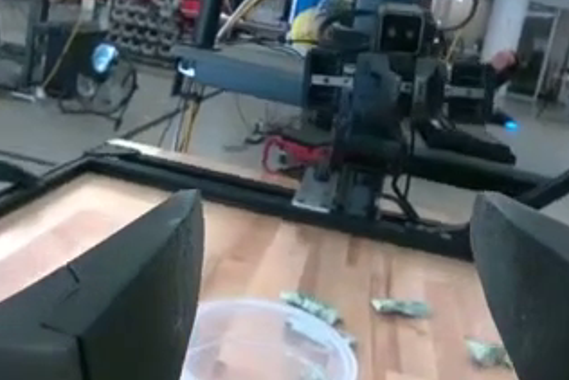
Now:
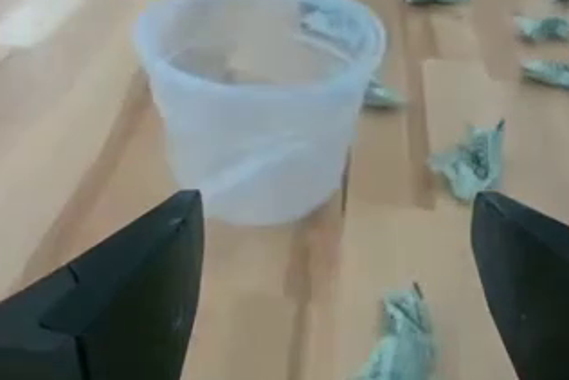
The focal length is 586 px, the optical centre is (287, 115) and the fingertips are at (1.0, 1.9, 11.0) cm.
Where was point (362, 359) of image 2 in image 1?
out of view
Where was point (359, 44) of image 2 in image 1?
[338, 375]
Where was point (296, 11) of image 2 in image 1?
[288, 327]
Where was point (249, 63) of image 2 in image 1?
[238, 361]
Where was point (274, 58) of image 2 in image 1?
[262, 361]
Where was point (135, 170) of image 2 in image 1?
out of view
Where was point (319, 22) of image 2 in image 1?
[306, 339]
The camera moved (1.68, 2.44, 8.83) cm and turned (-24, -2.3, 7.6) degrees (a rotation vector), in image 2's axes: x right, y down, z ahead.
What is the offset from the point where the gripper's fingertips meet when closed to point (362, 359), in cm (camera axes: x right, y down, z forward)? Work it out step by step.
Same point in image 1: out of view, so can't triangulate
Depth: about 21.0 cm
Right of the camera = (x - centre x) * depth / focal length = (362 - 287) * 21.0 / 586 = 2.7 cm
Down from the camera = (y - centre y) * depth / focal length = (359 - 115) * 21.0 / 586 = 8.7 cm
From the fingertips = (right, down, depth) - fingertips = (2.7, 8.7, 21.0) - (1.0, 1.9, 11.0) = (1.7, 6.8, 10.0) cm
Is that point where the fingertips would close? no
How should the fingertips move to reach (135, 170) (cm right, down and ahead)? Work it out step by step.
Same point in image 1: out of view, so can't triangulate
Depth: about 28.5 cm
Right of the camera = (x - centre x) * depth / focal length = (135 - 287) * 28.5 / 586 = -7.4 cm
Down from the camera = (y - centre y) * depth / focal length = (170 - 115) * 28.5 / 586 = 2.7 cm
From the fingertips = (right, down, depth) - fingertips = (-7.4, 2.7, 28.5) - (1.0, 1.9, 11.0) = (-8.4, 0.8, 17.5) cm
Is that point where the fingertips would close? no
